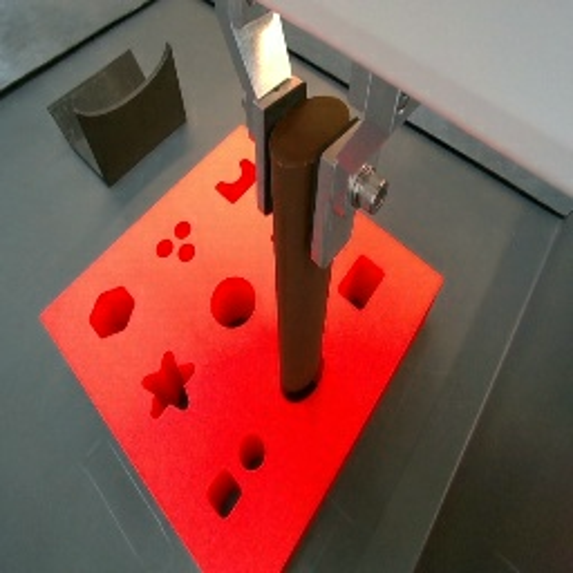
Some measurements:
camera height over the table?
27.9 cm.
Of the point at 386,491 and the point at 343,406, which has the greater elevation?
The point at 343,406.
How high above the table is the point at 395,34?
24.0 cm.
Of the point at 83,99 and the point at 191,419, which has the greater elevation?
The point at 191,419.
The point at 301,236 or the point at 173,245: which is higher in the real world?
The point at 301,236.
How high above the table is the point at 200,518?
5.0 cm.
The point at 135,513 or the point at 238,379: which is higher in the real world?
The point at 238,379.
